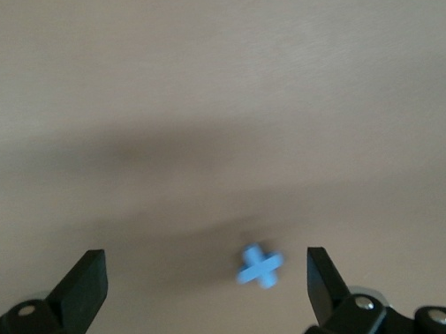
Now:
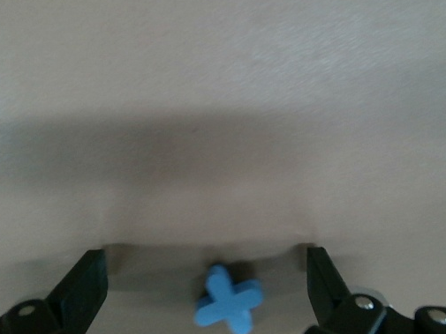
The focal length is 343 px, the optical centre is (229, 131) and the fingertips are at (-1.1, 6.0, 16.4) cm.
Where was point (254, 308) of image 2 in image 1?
[278, 268]
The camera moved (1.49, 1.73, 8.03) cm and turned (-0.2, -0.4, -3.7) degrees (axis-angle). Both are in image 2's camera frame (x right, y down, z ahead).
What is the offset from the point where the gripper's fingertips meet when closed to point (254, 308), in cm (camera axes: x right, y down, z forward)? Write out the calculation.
Same point in image 1: (278, 268)
Lens distortion: small
With the camera's turn undone = (278, 268) rotated by (0.2, 0.4, 3.7) degrees = (271, 270)
Parallax in y = 270 - 308 = -38 px
Pixels from centre = 270 - 131 = 139 px
Depth = (focal length × move down - pixels from centre × move ahead) / parallax = (343 × 1.73 - 139 × 8.03) / (-38) = (593.39 - 1116.17) / (-38) = -522.78 / (-38) = 13.8 cm
Right of the camera ≈ 1.1 cm
Down from the camera ≈ 7.2 cm
Offset = (right, down, depth) - fingertips = (1.1, 7.2, 13.8) - (-1.1, 6.0, 16.4) = (2.2, 1.2, -2.6) cm
Is that point where the fingertips would close? maybe
